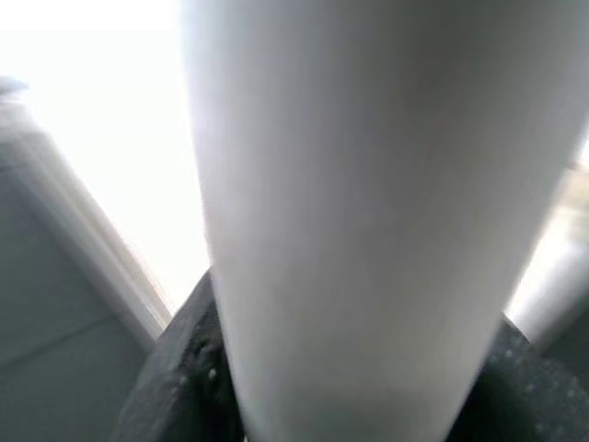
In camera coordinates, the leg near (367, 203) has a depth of 0.044 m.
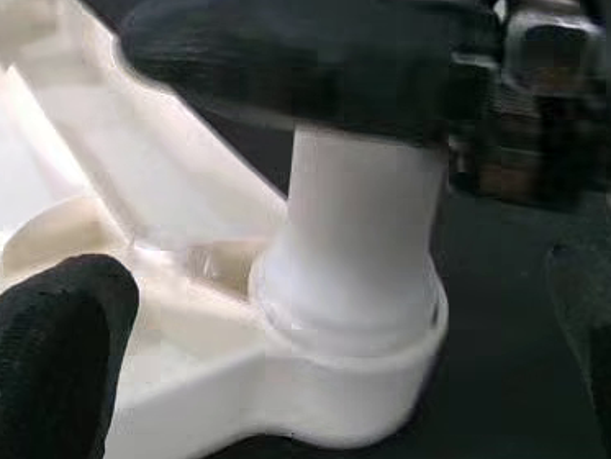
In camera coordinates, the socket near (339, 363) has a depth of 0.163 m.
